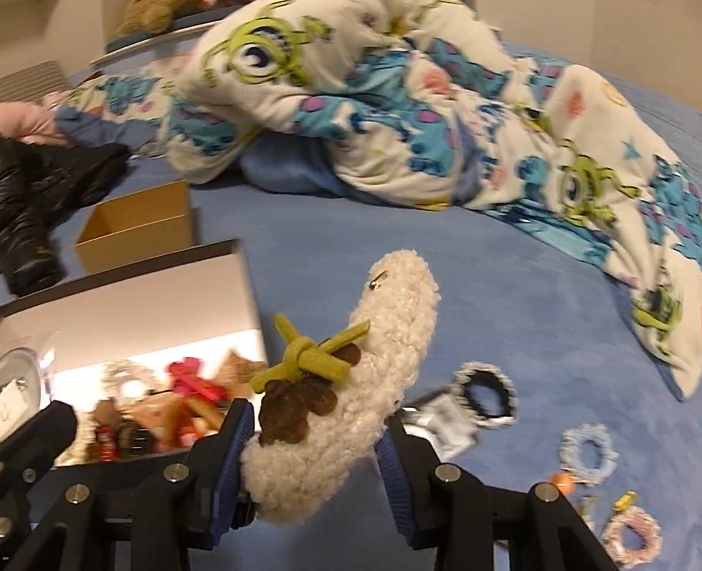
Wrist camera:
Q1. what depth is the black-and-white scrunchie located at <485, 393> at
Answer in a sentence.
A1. It's 31.1 cm away.

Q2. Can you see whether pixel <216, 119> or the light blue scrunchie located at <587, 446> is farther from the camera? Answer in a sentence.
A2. It's pixel <216, 119>.

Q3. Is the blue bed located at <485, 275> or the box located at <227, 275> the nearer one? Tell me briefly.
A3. Should be the box.

